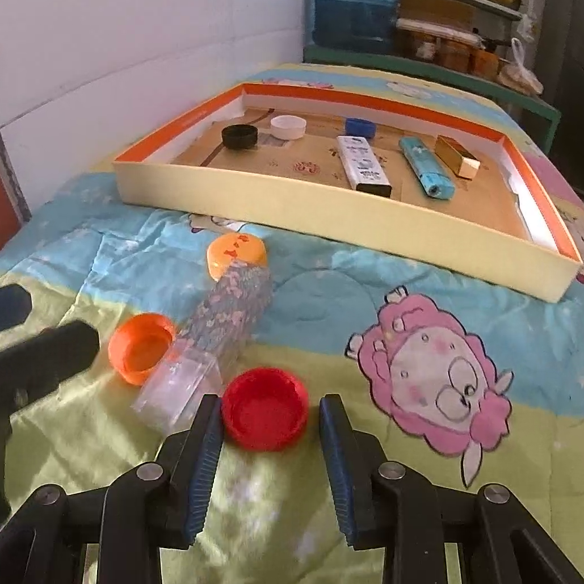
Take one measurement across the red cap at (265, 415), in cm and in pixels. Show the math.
Real span: about 3.0 cm
Opposite edges: (265, 366), (265, 452)
Apparent span = 452 - 366 = 86 px
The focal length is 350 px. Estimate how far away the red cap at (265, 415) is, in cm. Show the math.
Depth = focal length * real span / apparent span = 350 * 3.0 / 86 = 12.2 cm
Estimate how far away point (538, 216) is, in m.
0.198
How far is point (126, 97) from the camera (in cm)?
29.3
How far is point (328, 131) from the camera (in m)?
0.299
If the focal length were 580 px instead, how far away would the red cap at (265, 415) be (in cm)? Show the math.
Depth = focal length * real span / apparent span = 580 * 3.0 / 86 = 20.2 cm
